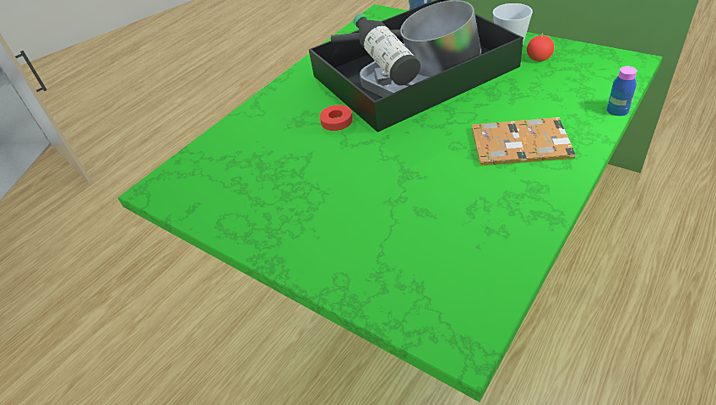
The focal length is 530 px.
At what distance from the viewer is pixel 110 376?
1.488m

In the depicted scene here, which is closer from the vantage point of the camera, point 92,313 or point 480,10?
point 92,313

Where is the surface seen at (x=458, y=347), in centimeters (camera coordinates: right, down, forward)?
(14.3, 20.5, 75.2)

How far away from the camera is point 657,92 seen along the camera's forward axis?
1.616 m

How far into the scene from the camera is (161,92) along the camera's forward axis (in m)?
2.593

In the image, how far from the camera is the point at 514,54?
4.006 ft

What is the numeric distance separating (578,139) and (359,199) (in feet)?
1.475

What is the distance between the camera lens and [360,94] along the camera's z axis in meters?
1.124

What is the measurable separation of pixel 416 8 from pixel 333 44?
26.6 cm

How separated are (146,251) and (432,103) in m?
1.169

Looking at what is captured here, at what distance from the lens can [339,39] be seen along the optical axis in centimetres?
125.8

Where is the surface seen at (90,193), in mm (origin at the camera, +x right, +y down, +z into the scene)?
(-1049, -35, 2088)

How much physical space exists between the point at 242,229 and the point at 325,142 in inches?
10.99

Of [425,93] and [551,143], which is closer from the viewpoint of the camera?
[551,143]

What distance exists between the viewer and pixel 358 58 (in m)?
1.366

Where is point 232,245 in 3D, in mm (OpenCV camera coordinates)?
(-223, 76, 946)

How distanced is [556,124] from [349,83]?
437 mm

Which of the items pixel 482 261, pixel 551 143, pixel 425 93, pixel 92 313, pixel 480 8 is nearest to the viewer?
pixel 482 261

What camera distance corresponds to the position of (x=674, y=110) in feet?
6.694

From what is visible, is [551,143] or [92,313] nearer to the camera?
[551,143]

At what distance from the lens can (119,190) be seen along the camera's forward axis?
6.833 feet

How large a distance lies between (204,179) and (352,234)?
358 millimetres

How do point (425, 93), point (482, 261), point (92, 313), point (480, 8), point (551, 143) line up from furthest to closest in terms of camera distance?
point (480, 8)
point (92, 313)
point (425, 93)
point (551, 143)
point (482, 261)
